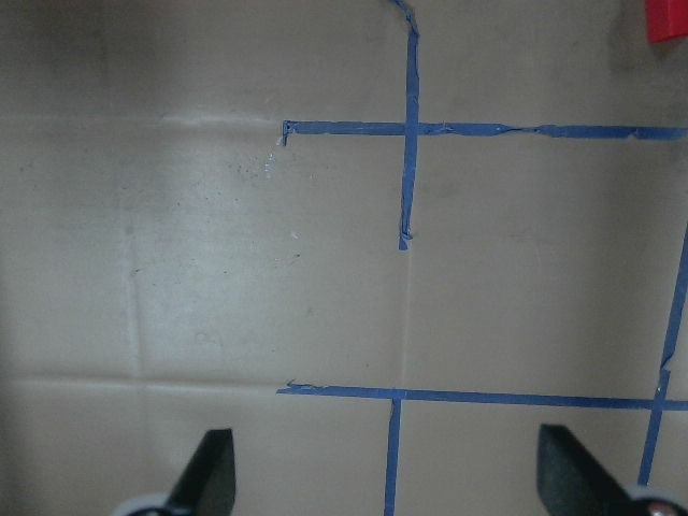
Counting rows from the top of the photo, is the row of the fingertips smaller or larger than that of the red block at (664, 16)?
larger

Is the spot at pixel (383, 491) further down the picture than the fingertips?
yes

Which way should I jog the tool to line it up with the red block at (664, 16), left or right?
right

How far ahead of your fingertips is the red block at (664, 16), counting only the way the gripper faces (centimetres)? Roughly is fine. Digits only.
22

